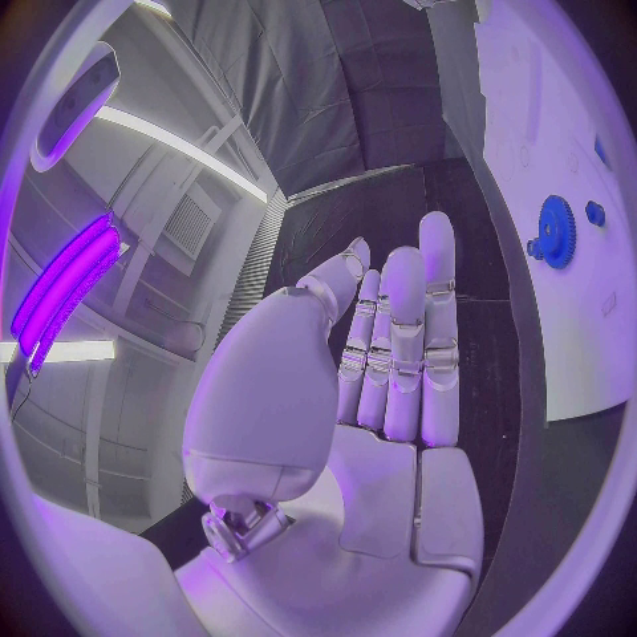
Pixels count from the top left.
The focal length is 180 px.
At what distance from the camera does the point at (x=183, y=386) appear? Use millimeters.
approx. 1345 mm
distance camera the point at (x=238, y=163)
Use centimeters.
approx. 198.8 cm
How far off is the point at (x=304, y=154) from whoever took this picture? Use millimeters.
approx. 1158 mm
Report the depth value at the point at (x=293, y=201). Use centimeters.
approx. 149.5 cm
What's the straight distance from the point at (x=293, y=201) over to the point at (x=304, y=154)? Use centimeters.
approx. 38.8 cm
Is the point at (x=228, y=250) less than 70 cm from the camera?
no
